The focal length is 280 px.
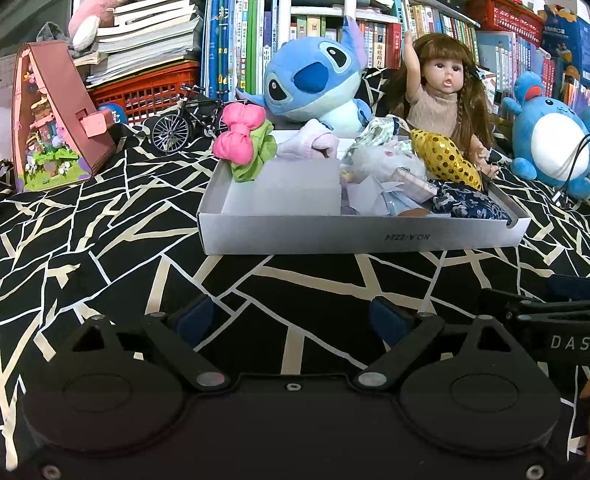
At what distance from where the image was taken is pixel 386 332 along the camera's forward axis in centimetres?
11.5

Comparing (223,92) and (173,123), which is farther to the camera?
(223,92)

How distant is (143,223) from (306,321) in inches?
6.87

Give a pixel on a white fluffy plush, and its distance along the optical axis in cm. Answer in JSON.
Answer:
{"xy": [380, 161], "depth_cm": 25.8}

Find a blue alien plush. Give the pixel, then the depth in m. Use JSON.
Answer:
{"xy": [313, 81], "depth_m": 0.325}

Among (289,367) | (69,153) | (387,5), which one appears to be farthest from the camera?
(387,5)

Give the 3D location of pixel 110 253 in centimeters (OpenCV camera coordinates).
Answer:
(-15.3, 1.7, 19.3)

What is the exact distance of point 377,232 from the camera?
19.3cm

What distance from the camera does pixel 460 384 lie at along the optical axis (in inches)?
1.90

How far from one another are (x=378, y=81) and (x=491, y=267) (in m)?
0.385

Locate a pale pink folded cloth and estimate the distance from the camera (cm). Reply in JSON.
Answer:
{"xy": [310, 142], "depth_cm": 30.4}

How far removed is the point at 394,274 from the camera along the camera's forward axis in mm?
188

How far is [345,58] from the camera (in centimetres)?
32.5

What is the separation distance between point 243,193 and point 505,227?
0.839ft

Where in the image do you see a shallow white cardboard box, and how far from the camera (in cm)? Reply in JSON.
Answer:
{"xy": [354, 235], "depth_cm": 19.3}

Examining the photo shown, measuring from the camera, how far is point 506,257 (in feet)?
0.663

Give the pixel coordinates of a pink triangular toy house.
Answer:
[52,122]

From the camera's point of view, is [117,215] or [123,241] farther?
[117,215]

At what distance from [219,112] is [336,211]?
0.320 meters

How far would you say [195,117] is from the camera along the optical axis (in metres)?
0.393

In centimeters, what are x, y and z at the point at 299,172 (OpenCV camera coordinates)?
(0.5, -4.6, 20.8)

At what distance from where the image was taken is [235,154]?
0.836ft

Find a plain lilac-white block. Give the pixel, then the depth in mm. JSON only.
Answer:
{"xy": [295, 188], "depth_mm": 198}
